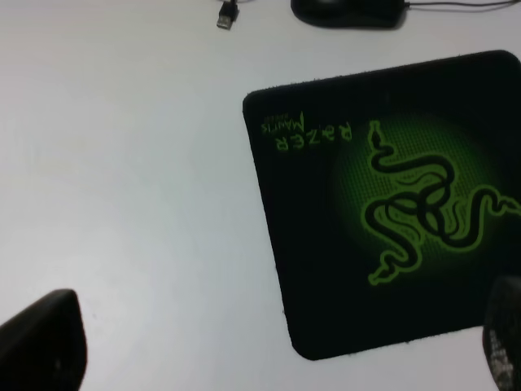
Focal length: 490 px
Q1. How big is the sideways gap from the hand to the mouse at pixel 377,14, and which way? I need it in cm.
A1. 10.8 cm right

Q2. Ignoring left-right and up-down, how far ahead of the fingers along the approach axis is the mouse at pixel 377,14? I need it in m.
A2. 0.414 m

